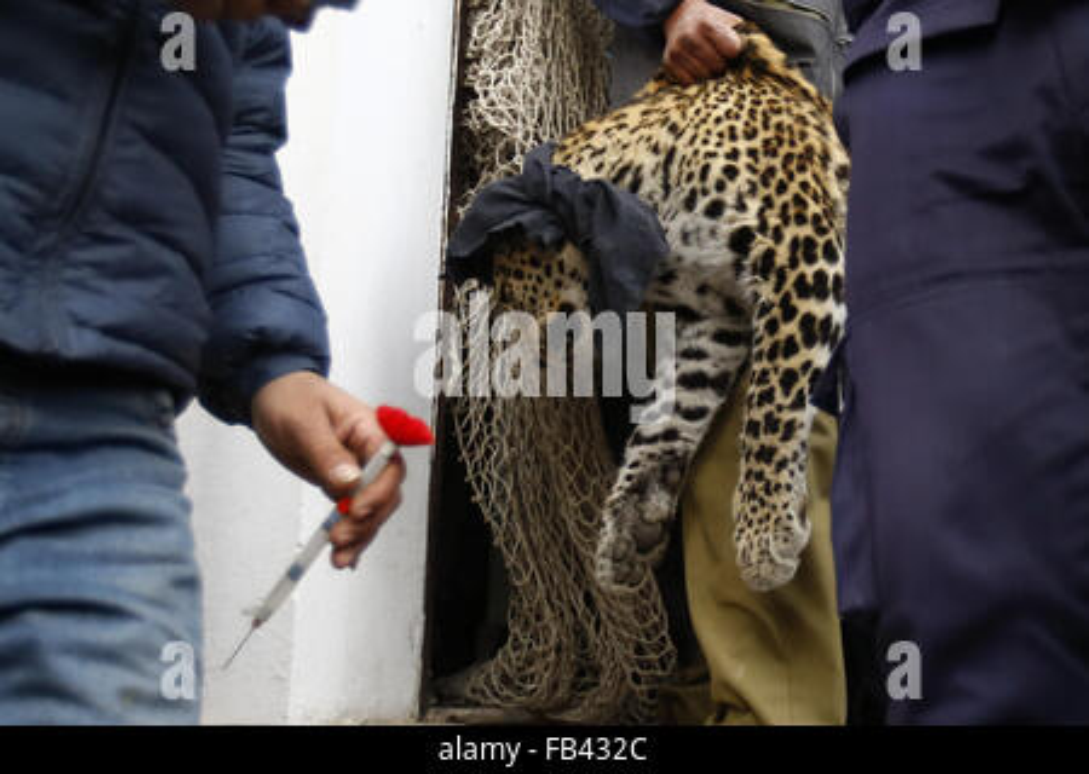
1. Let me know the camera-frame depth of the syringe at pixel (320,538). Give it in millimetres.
1606 millimetres
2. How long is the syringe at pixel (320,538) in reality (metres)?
0.245 metres
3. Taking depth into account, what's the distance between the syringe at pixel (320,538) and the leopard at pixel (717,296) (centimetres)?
106.5 centimetres
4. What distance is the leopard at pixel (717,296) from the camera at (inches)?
101.2 inches
